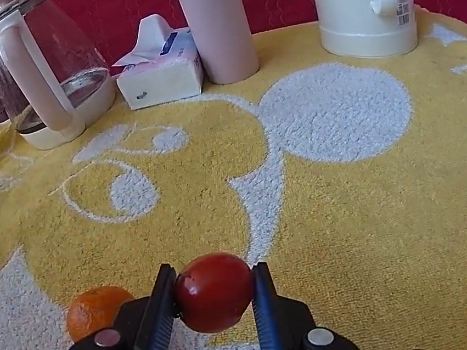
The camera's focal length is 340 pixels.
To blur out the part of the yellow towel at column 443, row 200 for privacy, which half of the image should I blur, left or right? right
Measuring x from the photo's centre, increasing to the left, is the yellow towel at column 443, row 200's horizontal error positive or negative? negative
